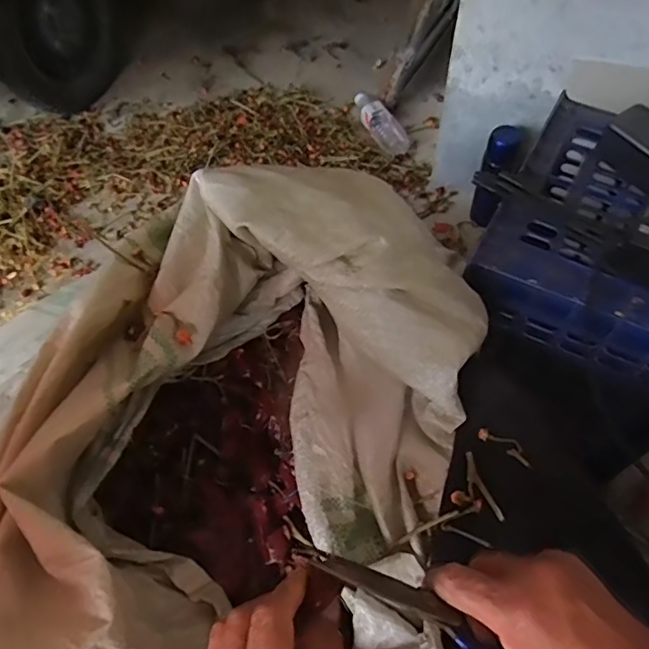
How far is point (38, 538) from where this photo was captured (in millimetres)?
381

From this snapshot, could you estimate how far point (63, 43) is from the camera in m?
1.318

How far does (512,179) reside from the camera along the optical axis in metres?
0.583

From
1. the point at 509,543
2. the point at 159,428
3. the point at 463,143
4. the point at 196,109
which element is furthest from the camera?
the point at 196,109

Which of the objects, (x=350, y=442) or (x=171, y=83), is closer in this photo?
(x=350, y=442)

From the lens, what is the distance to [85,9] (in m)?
1.386

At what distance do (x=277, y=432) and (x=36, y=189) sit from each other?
1.044m

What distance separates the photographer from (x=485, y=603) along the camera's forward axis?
30.3 centimetres

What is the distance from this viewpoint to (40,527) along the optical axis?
0.379 metres

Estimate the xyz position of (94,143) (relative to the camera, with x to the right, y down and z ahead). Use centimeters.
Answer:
(-58.7, -46.2, 135.2)

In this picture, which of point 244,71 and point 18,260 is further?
point 244,71

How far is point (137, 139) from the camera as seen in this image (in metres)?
1.369

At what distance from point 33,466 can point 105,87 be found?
54.67 inches

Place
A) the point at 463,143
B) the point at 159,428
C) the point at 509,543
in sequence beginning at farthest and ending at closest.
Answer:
the point at 463,143 → the point at 159,428 → the point at 509,543

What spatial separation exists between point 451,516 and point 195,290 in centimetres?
29.9

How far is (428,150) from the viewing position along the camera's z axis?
4.246ft

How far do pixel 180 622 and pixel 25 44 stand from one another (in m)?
1.342

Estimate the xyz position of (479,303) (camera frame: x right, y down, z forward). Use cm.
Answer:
(15.5, -2.1, 53.0)

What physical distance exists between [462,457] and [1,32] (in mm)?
1356

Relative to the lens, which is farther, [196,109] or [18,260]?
[196,109]

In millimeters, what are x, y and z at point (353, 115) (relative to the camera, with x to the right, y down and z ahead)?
(75, -543, 1376)

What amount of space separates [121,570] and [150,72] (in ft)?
4.766

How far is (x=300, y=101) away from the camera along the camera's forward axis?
1.413 metres
